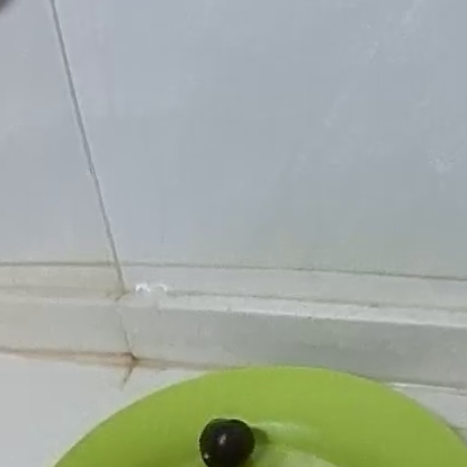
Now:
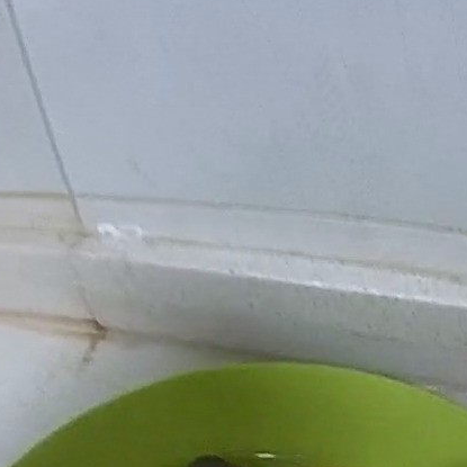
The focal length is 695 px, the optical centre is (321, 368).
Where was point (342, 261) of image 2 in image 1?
[304, 298]
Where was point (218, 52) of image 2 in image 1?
[221, 163]
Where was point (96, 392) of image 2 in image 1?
[134, 400]
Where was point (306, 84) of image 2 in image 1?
[276, 183]
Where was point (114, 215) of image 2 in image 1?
[148, 276]
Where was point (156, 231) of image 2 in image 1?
[177, 285]
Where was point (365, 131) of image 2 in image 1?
[313, 210]
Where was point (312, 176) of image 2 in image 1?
[282, 242]
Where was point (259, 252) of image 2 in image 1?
[248, 296]
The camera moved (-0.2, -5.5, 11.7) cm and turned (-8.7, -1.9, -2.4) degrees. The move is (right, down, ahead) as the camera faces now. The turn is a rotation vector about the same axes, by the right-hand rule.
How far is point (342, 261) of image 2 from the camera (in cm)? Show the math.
Match in image 1: (304, 298)
Lens distortion: small
With the camera's turn undone = (304, 298) rotated by (8.7, 1.9, 2.4) degrees = (332, 189)
Disparity in y = 189 − 261 = -72 px
Pixels from centre = 189 − 368 = -179 px
Depth = (focal length × move down − pixels from centre × move ahead) ÷ disparity = (695 × (-5.5) − (-179) × 11.7) ÷ (-72) = (-3822.5 − (-2094.3)) ÷ (-72) = -1728.2 ÷ (-72) = 24.0 cm
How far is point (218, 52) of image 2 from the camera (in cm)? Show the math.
Match in image 1: (221, 163)
Lens distortion: too large to triangulate
Estimated depth ≈ 19.7 cm
